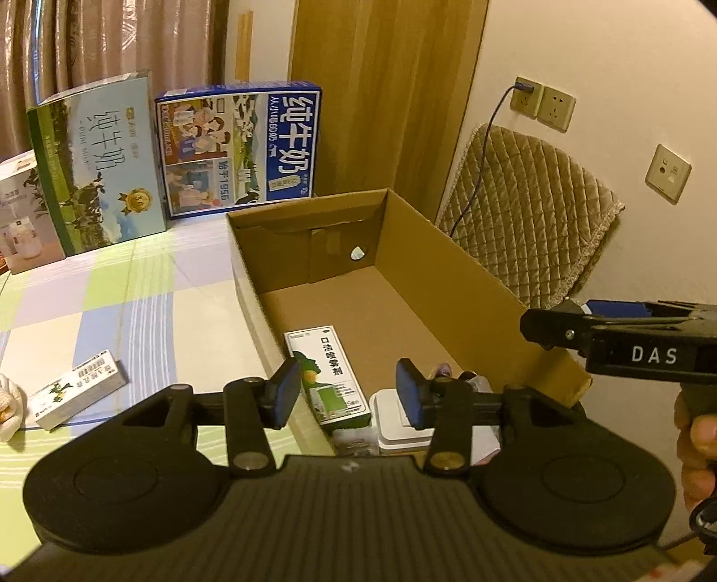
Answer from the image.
1. The spot at column 609, row 121 or the spot at column 203, row 364: which one is farther away from the camera?
the spot at column 609, row 121
2. The spot at column 142, row 480 or the spot at column 373, row 182: which one is farther away from the camera?
the spot at column 373, row 182
3. The spot at column 242, row 334 or the spot at column 589, row 190: which one is farther away from the camera?
the spot at column 589, row 190
4. Compute the depth of the spot at column 154, row 347 in camera coordinates. (Unit: metres) A rough figure will do.
about 0.35 meters
5. distance from the spot at column 609, row 121 to the spot at column 142, row 480 (metres)? A rough figure will do.
about 0.80 meters
6. how far is it the spot at column 203, row 364 to the spot at column 589, row 190
(Unit: metres) A rough figure will do.
about 0.71 meters
